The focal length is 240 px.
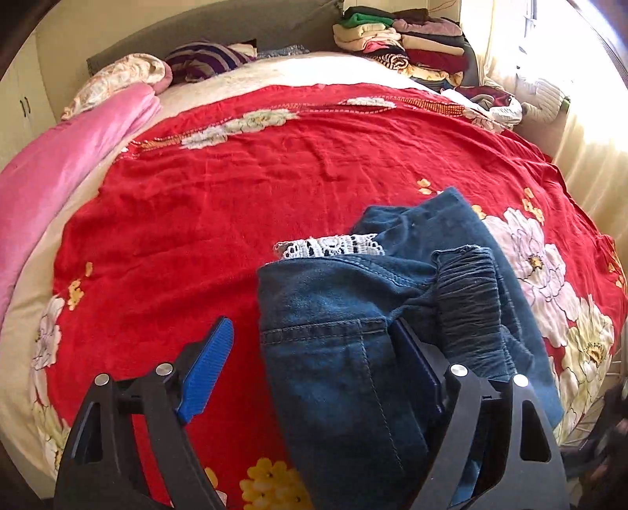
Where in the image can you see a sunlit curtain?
(589, 165)

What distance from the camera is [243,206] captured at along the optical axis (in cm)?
22.0

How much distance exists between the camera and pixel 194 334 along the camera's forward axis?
0.150 meters

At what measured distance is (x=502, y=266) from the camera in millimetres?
144

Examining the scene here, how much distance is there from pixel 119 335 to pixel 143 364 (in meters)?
0.041

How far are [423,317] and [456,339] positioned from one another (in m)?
0.021

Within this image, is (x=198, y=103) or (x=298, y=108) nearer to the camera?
(x=298, y=108)

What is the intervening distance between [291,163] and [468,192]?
0.214 meters

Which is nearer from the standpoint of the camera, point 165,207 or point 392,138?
point 165,207

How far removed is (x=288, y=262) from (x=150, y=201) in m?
0.206

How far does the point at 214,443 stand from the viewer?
0.108 metres

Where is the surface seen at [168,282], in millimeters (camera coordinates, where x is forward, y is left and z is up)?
(174, 119, -20)

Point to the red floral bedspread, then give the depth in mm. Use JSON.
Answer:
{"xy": [236, 188], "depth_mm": 234}

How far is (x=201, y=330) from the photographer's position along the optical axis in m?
0.152

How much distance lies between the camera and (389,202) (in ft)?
0.730

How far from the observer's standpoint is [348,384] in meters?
0.092

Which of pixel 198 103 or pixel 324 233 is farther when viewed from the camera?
pixel 198 103

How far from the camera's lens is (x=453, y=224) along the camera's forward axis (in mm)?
162

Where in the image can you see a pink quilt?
(59, 173)

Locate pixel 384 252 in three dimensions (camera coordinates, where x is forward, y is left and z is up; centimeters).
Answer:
(15.1, -4.7, 0.3)
